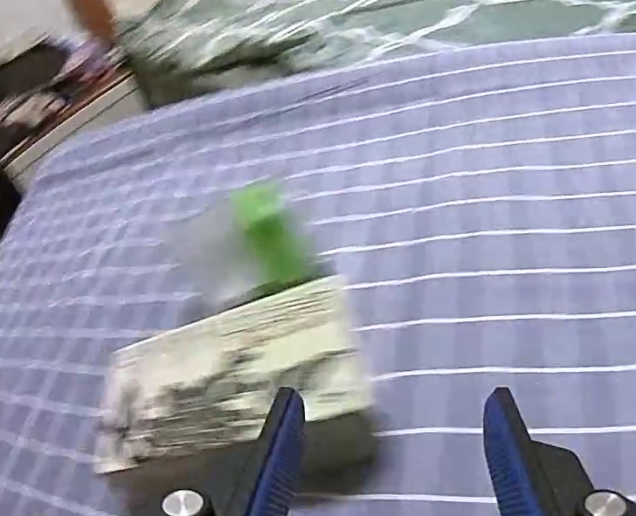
1. Which one's nearer, the tabletop near 487,240 or the flat box near 233,378?
The flat box
2. 0.14 m — is the spot at 596,118 closer than that to the camera?
Nope
3. Which is further into the scene, the spot at 134,419 or the spot at 52,110?
The spot at 52,110
4. How far from the camera would you say the spot at 570,313 is, in meters?
Around 0.214 m
